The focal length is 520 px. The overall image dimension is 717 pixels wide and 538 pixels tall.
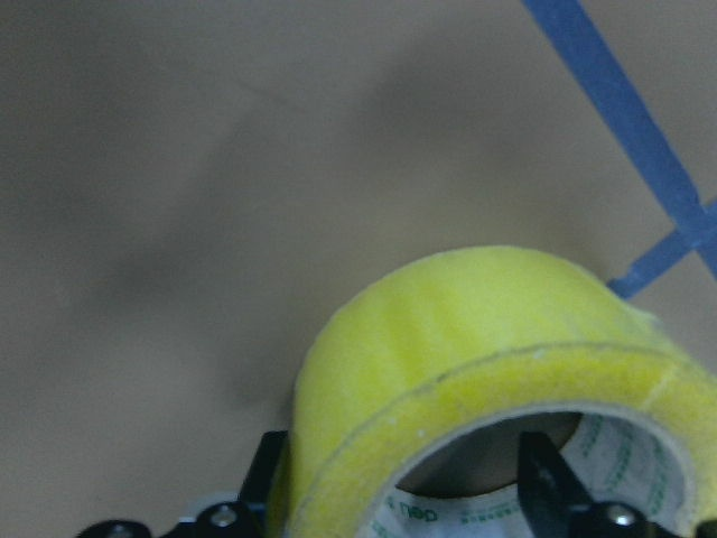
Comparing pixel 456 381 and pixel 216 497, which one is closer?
pixel 456 381

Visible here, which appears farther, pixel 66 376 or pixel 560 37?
pixel 66 376

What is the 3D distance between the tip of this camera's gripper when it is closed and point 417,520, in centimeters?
3.2

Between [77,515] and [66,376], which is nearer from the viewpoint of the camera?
[66,376]

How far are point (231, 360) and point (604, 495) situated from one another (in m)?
0.120

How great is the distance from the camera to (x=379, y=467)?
0.370ft

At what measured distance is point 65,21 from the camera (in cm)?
11.3

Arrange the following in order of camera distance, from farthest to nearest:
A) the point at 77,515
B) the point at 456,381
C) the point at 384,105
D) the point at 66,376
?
the point at 77,515 > the point at 66,376 > the point at 384,105 > the point at 456,381

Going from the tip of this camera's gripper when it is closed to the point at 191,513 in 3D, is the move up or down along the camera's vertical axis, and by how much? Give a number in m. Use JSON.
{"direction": "down", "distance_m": 0.023}

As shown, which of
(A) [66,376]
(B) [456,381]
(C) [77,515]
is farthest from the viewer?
(C) [77,515]

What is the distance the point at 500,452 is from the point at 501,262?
0.074 meters

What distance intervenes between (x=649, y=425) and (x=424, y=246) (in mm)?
69

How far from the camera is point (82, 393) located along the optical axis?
5.97 inches

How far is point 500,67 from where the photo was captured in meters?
0.127

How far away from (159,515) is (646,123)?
0.625 ft

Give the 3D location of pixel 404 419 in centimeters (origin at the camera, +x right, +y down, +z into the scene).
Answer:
(0.9, 3.1, 10.9)

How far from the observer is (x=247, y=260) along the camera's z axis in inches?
5.52

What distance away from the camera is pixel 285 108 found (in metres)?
0.125

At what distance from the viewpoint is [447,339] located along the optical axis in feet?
0.375

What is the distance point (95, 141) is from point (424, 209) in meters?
0.083

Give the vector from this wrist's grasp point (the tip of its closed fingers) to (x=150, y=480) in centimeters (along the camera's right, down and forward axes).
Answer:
(-8.0, 1.0, 0.7)

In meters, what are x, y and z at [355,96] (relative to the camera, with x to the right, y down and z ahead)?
(-0.001, -0.042, 0.126)

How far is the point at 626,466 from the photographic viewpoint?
0.150 metres

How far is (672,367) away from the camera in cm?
11.9

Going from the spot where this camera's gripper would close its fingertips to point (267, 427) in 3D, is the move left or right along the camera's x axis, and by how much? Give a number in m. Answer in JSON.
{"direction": "left", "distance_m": 0.042}

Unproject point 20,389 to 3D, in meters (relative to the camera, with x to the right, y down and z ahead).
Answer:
(-0.098, 0.034, 0.149)

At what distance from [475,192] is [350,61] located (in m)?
0.047
